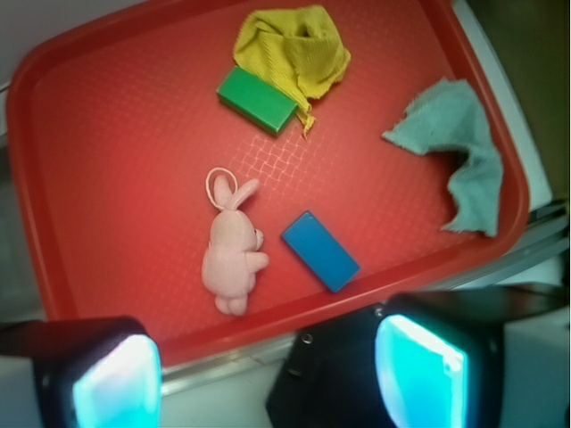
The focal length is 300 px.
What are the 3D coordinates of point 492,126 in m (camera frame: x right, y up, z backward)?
(0.189, 0.079, -0.238)

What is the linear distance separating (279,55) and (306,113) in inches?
1.94

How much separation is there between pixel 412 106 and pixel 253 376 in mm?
258

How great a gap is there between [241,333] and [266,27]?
0.794ft

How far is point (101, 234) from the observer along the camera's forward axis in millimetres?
235

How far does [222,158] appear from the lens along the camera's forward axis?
0.783 feet

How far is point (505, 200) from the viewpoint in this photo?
23.6 cm

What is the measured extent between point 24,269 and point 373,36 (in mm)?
366

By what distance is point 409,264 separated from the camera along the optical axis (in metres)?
0.235

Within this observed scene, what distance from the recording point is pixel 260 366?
22.8 centimetres

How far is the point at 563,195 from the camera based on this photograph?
0.253 metres

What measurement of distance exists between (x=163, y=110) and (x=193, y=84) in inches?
1.28

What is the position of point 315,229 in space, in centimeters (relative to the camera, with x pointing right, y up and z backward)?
(3.4, -0.9, -22.5)

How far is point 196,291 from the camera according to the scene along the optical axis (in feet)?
0.768

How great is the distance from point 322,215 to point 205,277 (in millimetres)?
103

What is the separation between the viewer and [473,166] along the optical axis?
215 millimetres

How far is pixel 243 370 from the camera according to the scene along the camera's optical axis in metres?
0.227

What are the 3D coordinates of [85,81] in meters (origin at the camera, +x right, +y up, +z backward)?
(-0.160, 0.118, -0.240)
